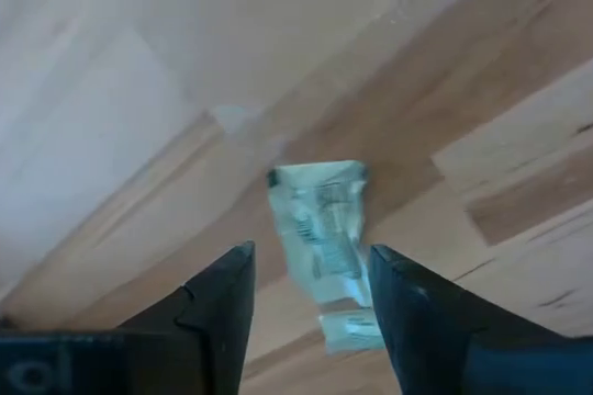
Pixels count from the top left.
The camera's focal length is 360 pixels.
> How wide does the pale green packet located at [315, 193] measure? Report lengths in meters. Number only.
0.029
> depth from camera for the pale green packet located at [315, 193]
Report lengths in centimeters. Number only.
12.2
